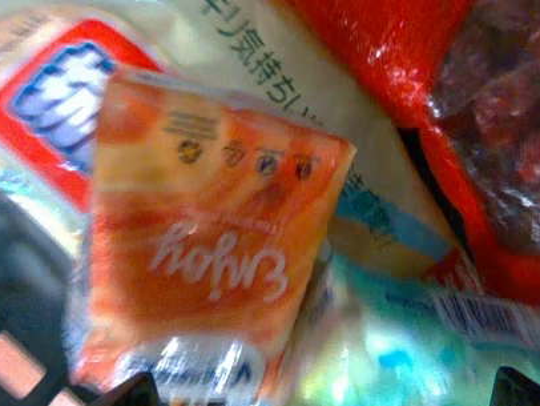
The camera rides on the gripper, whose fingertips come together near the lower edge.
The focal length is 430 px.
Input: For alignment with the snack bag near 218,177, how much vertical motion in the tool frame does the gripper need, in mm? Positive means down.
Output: -46
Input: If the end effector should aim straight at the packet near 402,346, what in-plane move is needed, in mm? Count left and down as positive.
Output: (-18, -7)
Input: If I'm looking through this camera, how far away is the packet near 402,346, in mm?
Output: 99
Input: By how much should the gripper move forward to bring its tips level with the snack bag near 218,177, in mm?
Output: 11
